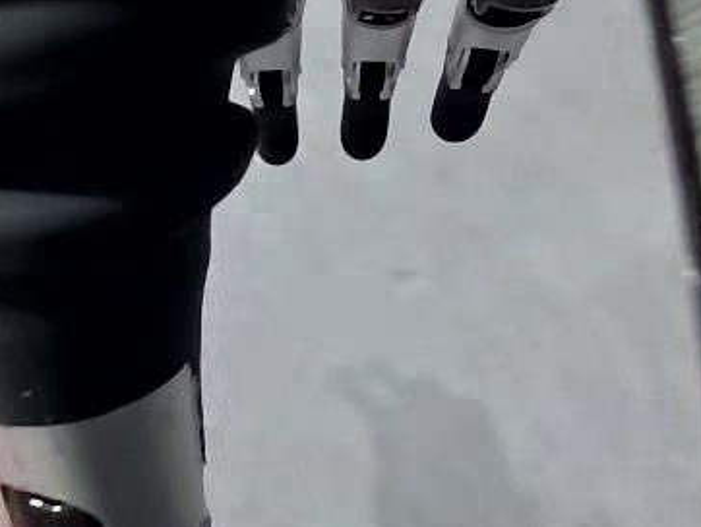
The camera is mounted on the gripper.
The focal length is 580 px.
* **lens-to-point at (591, 369) distance:** 21.4 inches
* **measured distance the point at (479, 68) to the point at (283, 479):** 9.7 inches
* **the point at (456, 39) or the point at (283, 479) in front:** the point at (456, 39)
